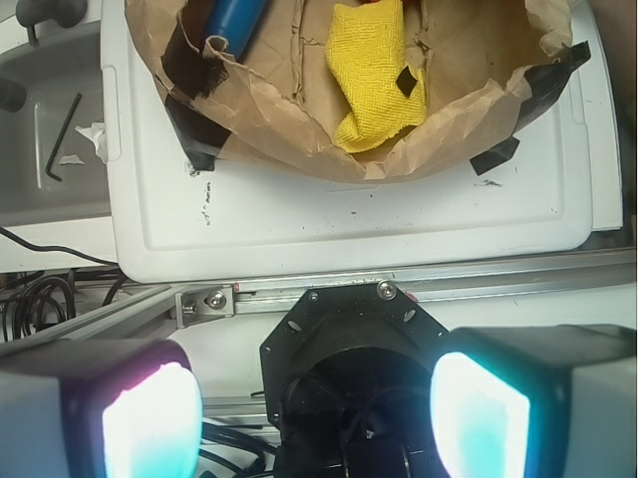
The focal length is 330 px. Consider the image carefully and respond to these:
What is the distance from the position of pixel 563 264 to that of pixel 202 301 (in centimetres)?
29.9

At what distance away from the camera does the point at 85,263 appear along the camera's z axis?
11.43 inches

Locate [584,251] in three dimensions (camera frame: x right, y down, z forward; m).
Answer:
(0.237, 0.007, 0.259)

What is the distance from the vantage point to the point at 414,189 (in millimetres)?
257

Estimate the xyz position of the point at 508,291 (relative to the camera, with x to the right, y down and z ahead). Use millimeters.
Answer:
(169, 39, 262)

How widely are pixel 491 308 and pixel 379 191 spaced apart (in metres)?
0.14

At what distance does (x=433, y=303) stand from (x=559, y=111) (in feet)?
0.62

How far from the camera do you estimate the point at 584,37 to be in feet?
0.82

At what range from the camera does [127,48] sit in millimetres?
266

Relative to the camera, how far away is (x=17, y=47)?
295mm

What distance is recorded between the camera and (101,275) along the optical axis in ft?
0.95

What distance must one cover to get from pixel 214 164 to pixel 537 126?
10.37 inches

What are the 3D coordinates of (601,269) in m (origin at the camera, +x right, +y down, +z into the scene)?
(0.253, 0.022, 0.257)

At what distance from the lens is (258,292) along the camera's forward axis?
0.28m

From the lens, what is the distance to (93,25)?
0.29 metres

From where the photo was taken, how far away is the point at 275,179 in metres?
0.26
